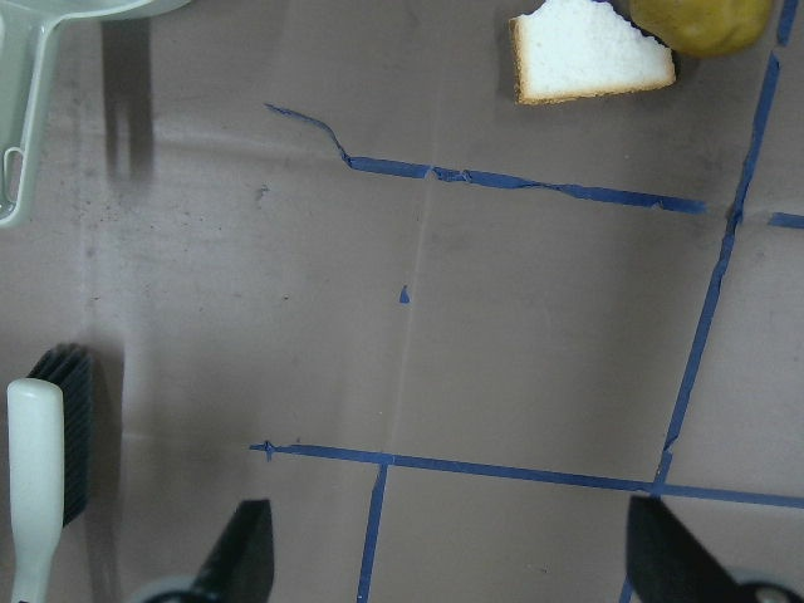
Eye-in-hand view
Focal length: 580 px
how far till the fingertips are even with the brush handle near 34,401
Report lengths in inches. Roughly 9.7 in.
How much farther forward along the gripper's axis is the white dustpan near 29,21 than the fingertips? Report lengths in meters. Still 0.213 m.
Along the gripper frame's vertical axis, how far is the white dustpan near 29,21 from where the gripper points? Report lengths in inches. Move the gripper 8.0 in up.
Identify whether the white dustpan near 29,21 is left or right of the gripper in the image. Hmm, left.
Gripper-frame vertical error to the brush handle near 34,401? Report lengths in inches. The gripper should go 1.6 in down.
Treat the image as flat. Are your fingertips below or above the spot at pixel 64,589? The fingertips appear above the spot at pixel 64,589 in the image.
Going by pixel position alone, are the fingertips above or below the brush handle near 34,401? In the image, the fingertips are below the brush handle near 34,401.
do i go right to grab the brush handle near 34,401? no
